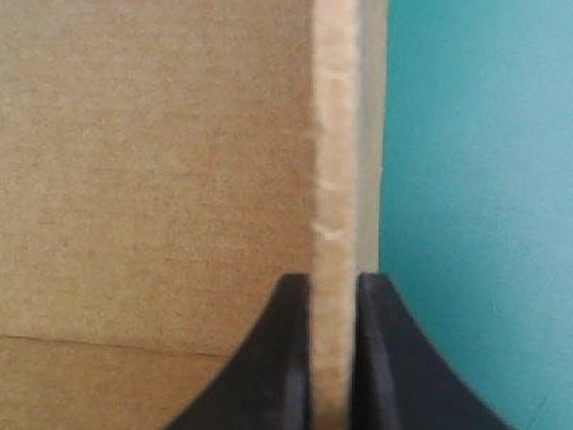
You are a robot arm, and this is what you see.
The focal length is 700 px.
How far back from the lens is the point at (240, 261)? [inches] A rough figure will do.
Roughly 7in.
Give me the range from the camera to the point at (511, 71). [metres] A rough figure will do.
Roughly 0.42m.
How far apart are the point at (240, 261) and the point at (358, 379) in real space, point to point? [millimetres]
It's about 85mm.
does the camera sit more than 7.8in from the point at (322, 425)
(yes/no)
no
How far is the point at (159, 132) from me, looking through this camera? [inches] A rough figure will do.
It's roughly 7in from the lens.
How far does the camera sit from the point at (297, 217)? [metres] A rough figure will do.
I'd say 0.18m.
